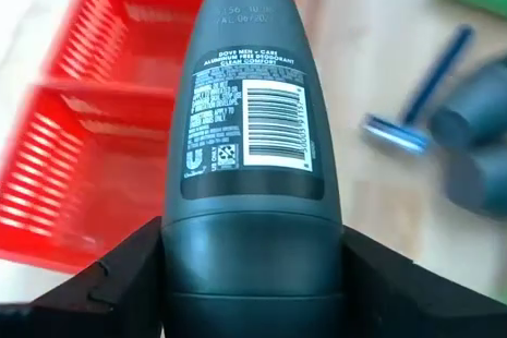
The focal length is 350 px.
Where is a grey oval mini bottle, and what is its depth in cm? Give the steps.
Position in the image: (250, 113)
Edges: (168, 169), (334, 166)
Apparent size = √((334 - 168)² + (169 - 166)²) = 166 px
Actual size ≈ 4.2 cm
Depth = focal length × actual size / apparent size = 350 × 4.2 / 166 = 8.9 cm
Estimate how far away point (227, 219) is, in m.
0.08
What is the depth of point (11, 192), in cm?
21.5
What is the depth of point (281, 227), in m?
0.08
